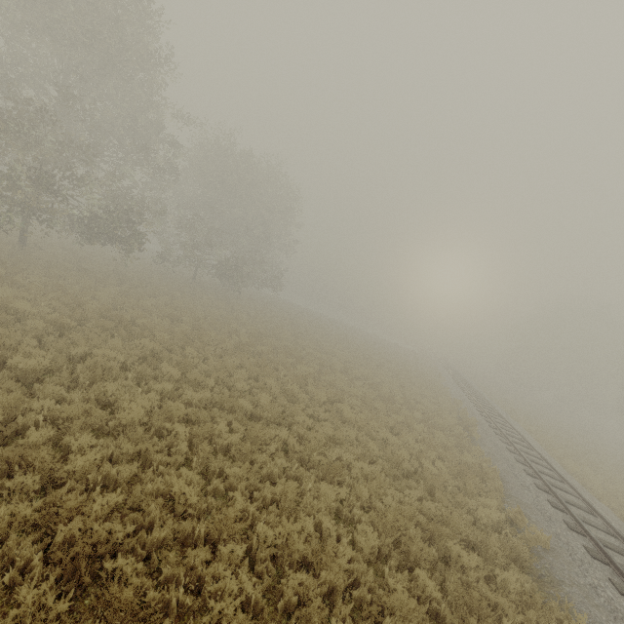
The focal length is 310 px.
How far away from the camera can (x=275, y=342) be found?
67.6 feet

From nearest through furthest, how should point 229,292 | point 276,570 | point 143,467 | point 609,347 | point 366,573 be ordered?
point 276,570 < point 366,573 < point 143,467 < point 229,292 < point 609,347

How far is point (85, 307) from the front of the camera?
13781mm

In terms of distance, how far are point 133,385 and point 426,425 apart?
13.3 m

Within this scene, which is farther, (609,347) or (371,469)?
(609,347)

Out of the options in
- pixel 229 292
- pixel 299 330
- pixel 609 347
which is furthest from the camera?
pixel 609 347

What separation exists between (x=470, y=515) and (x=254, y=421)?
23.1ft

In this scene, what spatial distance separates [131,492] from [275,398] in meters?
7.16

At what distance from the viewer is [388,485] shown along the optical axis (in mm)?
9406

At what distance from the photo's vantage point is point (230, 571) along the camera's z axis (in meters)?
4.68

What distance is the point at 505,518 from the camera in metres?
9.78

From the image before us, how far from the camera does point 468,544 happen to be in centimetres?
809

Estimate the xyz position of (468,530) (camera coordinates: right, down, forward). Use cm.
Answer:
(401, 560, 799)

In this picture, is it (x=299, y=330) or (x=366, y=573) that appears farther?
(x=299, y=330)

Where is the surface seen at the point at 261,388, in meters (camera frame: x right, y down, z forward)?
(-1.96, 2.99, 12.17)

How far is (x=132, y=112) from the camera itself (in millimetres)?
20766

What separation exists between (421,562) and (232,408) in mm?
6530

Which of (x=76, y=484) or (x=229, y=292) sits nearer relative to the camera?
(x=76, y=484)

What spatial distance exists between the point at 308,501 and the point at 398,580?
2.24m

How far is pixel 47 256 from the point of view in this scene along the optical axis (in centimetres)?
2027
